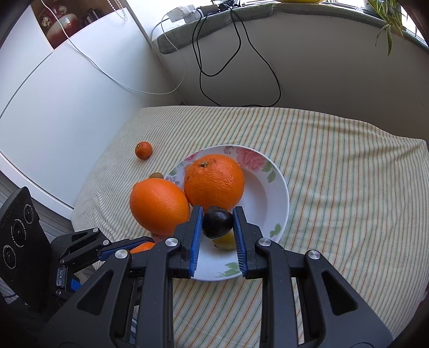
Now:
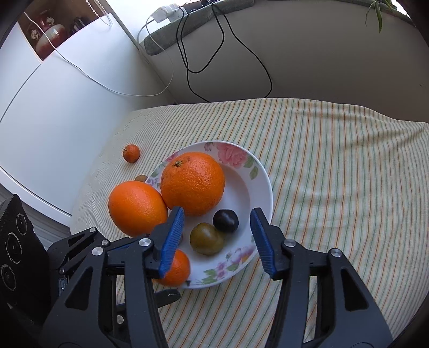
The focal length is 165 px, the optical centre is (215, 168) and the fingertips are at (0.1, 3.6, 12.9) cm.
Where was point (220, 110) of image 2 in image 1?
[235, 115]
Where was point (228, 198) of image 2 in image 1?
[246, 198]
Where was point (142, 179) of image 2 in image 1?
[160, 177]
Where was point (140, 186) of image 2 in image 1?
[164, 184]
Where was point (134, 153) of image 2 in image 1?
[147, 150]
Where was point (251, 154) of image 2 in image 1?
[269, 160]
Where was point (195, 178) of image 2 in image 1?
[222, 179]
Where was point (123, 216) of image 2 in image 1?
[146, 213]
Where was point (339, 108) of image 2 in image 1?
[345, 123]
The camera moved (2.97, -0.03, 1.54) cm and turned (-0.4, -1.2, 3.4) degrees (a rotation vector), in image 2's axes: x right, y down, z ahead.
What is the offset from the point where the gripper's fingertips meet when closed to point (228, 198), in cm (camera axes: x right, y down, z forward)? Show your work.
Match in image 1: (246, 198)
Lens distortion: small
Without the rotation = (246, 198) rotated by (0.4, 1.2, -3.4) degrees = (251, 195)
Parallax in x = 251 - 228 = 23 px
Pixels from centre = 251 - 215 = 36 px
Depth = (focal length · move right - pixels from centre · move ahead) / parallax = (165 · 2.97 - 36 · 1.54) / 23 = (490.05 - 55.44) / 23 = 434.61 / 23 = 18.9 cm
Right of the camera = (x - centre x) · depth / focal length = (228 - 215) · 18.9 / 165 = 1.5 cm
Down from the camera = (y - centre y) · depth / focal length = (198 - 168) · 18.9 / 165 = 3.4 cm
Offset = (right, down, depth) - fingertips = (1.5, 3.4, 18.9) - (0.1, 3.6, 12.9) = (1.4, -0.2, 6.0) cm
Is that point where the fingertips would close? no
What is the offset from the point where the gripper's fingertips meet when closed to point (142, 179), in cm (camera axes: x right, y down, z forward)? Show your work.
Match in image 1: (160, 177)
Lens distortion: too large to triangulate
Depth ≈ 25.4 cm
Right of the camera ≈ -12.0 cm
Down from the camera ≈ 1.8 cm
Offset = (right, down, depth) - fingertips = (-12.0, 1.8, 25.4) - (0.1, 3.6, 12.9) = (-12.1, -1.8, 12.5) cm
Is that point where the fingertips would close? no
